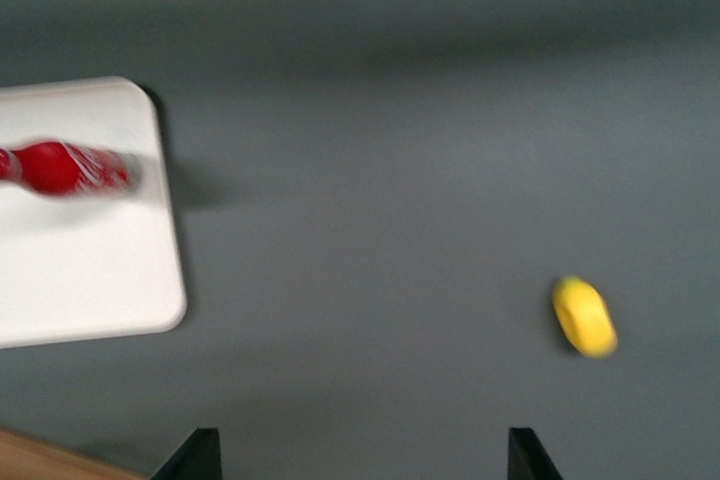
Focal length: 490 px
From the camera, which is not to the right of the other, the lemon at pixel 585,317 or the red bottle at pixel 60,169? the red bottle
A puck slides from the tray at pixel 68,271 horizontally toward the left border of the image. Will it go over the image's central vertical line? no
If this photo were printed on thin paper and held up to a light, would the lemon at pixel 585,317 look to the right or left of the red bottle at pixel 60,169 when seen from the front? right
In top-left-origin pixel coordinates, is the y of the lemon at pixel 585,317 minus the y of the red bottle at pixel 60,169 negative or positive? positive
